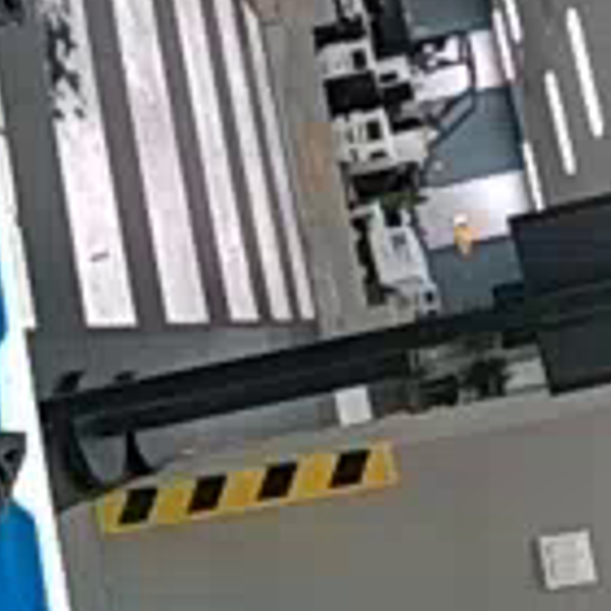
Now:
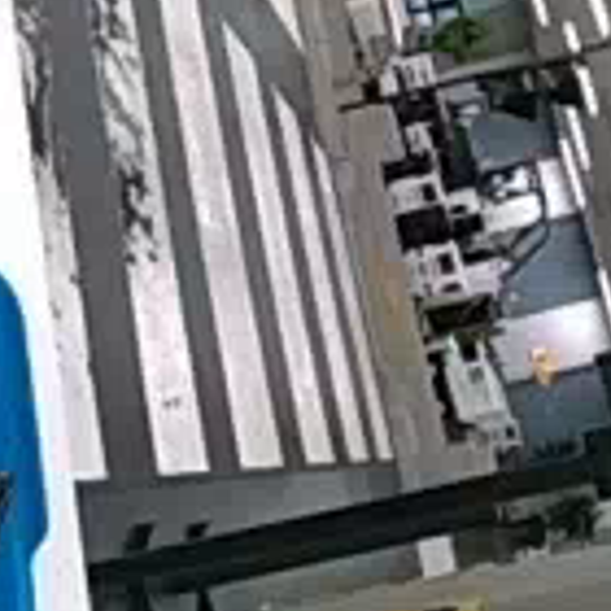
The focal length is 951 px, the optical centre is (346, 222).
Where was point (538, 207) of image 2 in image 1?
[468, 78]
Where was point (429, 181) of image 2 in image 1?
[360, 47]
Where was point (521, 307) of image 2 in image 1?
[445, 176]
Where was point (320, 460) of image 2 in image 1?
[245, 317]
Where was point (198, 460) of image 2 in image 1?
[126, 313]
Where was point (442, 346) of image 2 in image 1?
[367, 212]
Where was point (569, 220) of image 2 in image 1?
[497, 92]
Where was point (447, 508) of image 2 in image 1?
[363, 358]
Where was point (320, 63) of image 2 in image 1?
out of view
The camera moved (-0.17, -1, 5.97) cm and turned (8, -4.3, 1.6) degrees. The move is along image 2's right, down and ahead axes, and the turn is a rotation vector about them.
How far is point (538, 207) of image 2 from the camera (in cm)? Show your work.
Match in image 1: (468, 78)
Lens distortion: small
Corrected for the turn = (468, 78) rotated by (-8, 4.3, -1.6) degrees = (537, 207)
Disparity in x = 537 − 538 = -1 px, too small to triangulate
Depth ≈ 844.5 cm
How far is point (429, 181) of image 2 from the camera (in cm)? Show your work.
Match in image 1: (360, 47)
Lens distortion: small
Corrected for the turn = (360, 47) rotated by (-8, 4.3, -1.6) degrees = (428, 180)
Disparity in x = 428 − 429 = -1 px, too small to triangulate
Depth ≈ 821.2 cm
